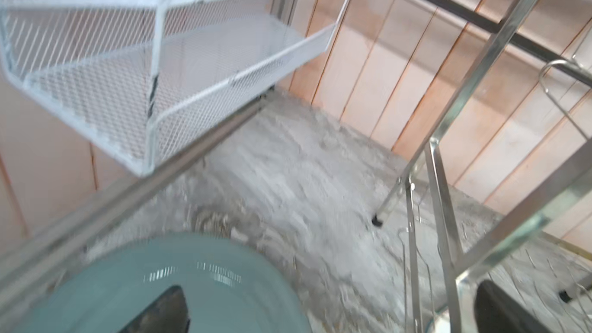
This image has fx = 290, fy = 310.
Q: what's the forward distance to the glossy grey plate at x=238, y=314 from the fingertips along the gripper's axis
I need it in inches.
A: 3.9 inches
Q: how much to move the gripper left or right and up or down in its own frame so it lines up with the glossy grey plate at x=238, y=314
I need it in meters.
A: Left by 0.082 meters, down by 0.165 meters
